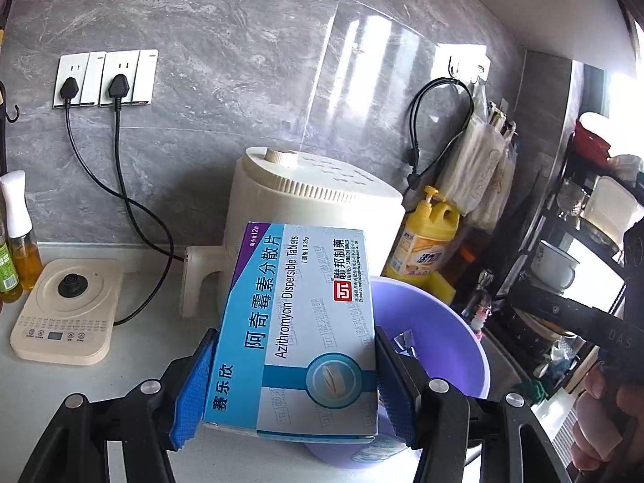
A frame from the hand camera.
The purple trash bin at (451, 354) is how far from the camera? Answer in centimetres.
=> 27.3 centimetres.
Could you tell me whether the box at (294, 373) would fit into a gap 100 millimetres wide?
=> Yes.
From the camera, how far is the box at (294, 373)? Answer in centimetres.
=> 9.7 centimetres.
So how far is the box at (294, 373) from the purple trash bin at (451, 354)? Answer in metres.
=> 0.262 metres.
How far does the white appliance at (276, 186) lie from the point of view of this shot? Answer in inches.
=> 10.1 inches.
